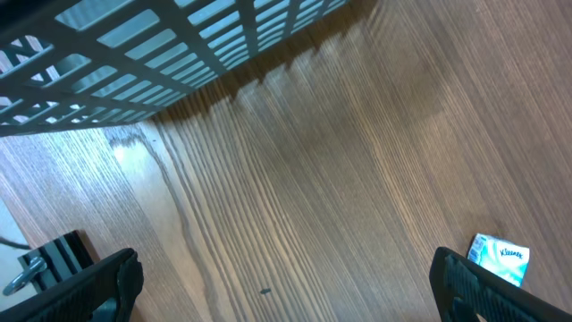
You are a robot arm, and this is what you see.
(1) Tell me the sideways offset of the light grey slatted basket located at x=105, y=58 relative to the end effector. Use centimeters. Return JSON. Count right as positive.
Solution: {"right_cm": -8.6}
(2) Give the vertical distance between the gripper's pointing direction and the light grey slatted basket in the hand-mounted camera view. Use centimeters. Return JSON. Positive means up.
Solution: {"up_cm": 5.6}
